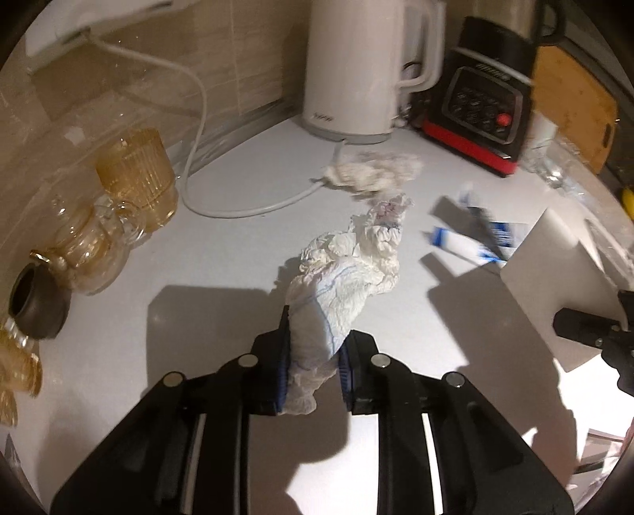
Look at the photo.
[INFO] camera-to-surface at [196, 106] distance (centimetres): 23.8
[INFO] camera-to-surface at [132, 268] distance (centimetres): 18.4
[INFO] straight-line distance the surface at [132, 268] to the surface at [494, 107] (centimetres): 51.2
[INFO] the surface at [149, 308] vs the surface at [494, 107] nearer camera: surface at [149, 308]
[INFO] distance from the surface at [196, 106] to the surface at [431, 205] (centimetres): 30.9
[INFO] the surface at [426, 243] observed depth (centimetres): 20.8
